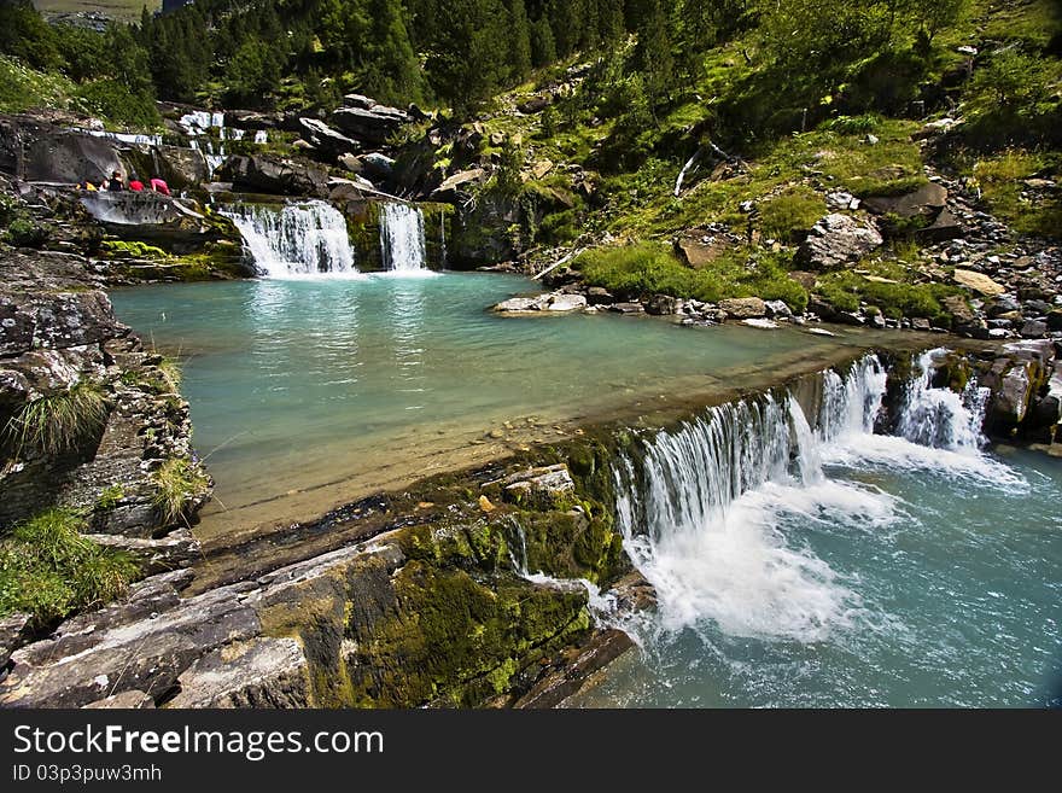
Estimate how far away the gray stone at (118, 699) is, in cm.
257.0
